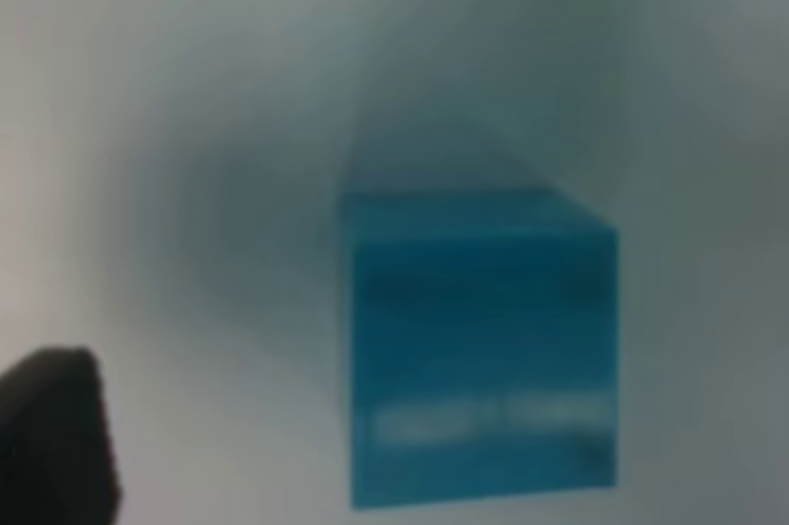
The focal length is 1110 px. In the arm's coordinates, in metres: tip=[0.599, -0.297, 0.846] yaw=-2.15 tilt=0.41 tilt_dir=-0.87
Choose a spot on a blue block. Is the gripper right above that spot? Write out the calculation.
Blue block: at (481, 298)
Spot straight below the gripper: (462, 315)
Offset right in the image ≈ 0.003 m
Offset up in the image ≈ 0.002 m
Image right, in the arm's axes = (cos(yaw), sin(yaw)) = (cos(-2.15), sin(-2.15)) = (-0.547, -0.837)
Image up, in the arm's axes = (-sin(yaw), cos(yaw)) = (0.837, -0.547)
Move = offset right * image right + offset up * image up = 0.003 * (-0.547, -0.837) + 0.002 * (0.837, -0.547) = (0.000, -0.004) m
Target = tip + move = (0.599, -0.297) + (0.000, -0.004) = (0.599, -0.301) m
Length of the move = sqrt(0.000^2 + (-0.004)^2) = 0.004 m
Lined up (within 0.02 m)? 0.004 < 0.02, so yes
